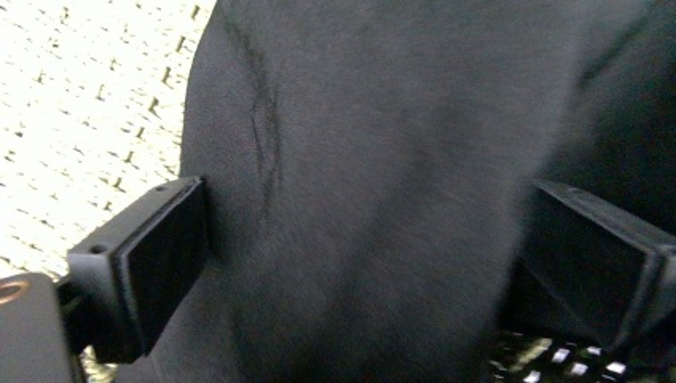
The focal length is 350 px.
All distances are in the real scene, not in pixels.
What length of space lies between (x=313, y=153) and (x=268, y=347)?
68 mm

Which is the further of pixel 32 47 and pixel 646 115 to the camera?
pixel 32 47

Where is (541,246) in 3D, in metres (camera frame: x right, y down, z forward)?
(0.053, 0.014, 0.089)

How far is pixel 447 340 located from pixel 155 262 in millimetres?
87

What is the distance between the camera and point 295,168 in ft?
0.378

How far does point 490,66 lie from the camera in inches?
3.94

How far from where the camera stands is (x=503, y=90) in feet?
0.328

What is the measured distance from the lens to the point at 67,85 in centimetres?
13.7

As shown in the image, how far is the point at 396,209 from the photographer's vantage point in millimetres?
105

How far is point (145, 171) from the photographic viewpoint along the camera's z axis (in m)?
0.142

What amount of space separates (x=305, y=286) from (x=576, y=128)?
0.100m

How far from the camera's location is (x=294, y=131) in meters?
0.115

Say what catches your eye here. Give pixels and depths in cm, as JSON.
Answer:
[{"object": "black cloth", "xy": [359, 160], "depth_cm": 10.8}]

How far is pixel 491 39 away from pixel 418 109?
1.13 inches

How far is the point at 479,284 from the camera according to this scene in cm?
10.2

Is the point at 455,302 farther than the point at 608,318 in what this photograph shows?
Yes

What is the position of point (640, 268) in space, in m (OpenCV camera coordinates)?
(0.056, 0.014, 0.064)
